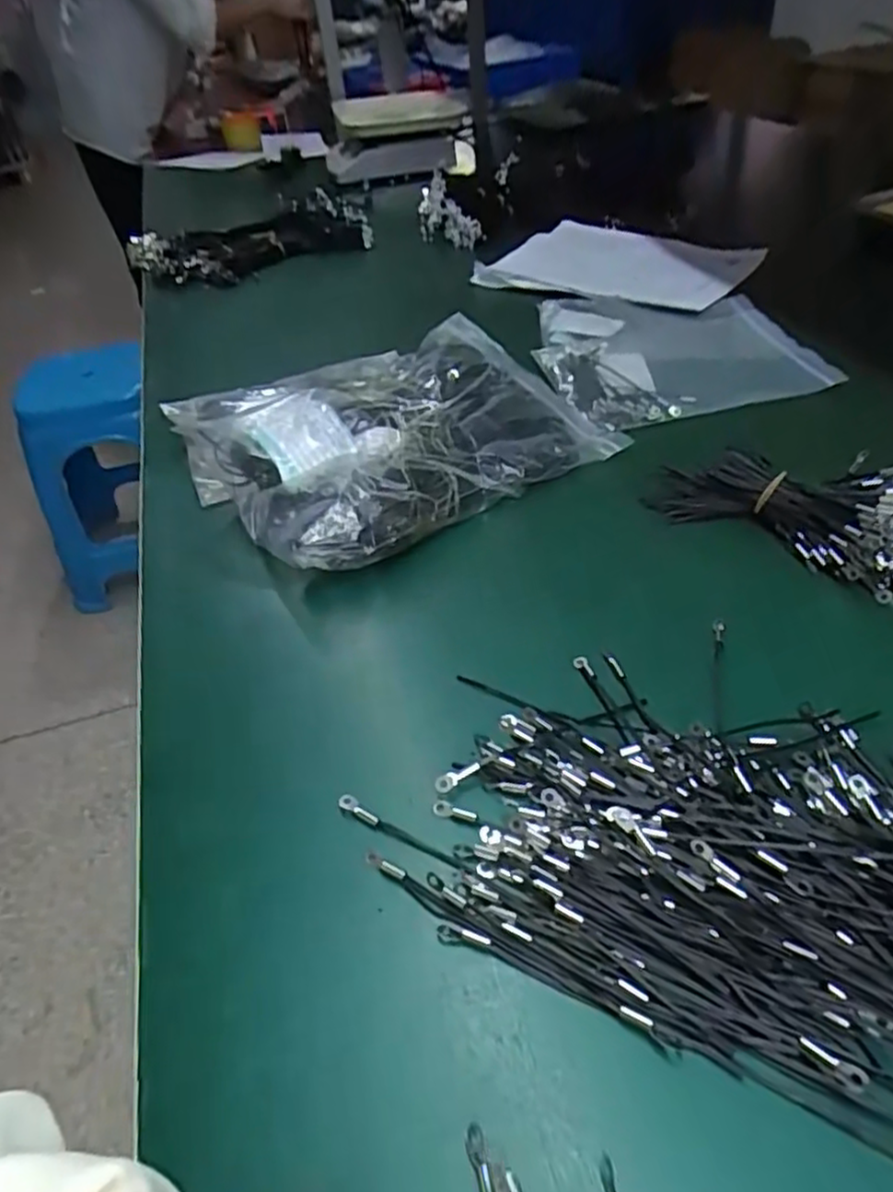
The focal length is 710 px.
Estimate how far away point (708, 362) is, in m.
0.69
